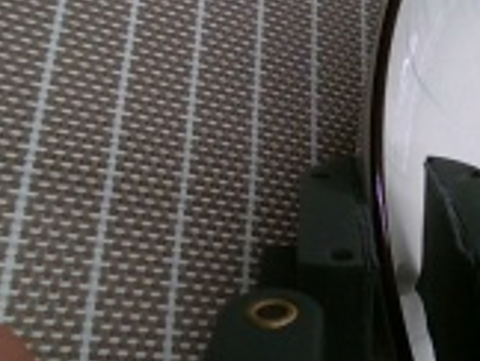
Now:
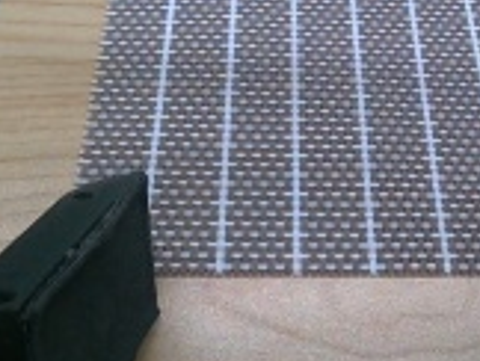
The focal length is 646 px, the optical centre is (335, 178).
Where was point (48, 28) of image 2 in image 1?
out of view
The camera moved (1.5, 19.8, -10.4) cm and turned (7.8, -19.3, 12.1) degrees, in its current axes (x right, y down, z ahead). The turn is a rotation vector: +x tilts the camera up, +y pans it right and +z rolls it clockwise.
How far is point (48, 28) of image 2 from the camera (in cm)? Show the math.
Match in image 1: out of view, so can't triangulate
Estimated depth ≈ 12.7 cm
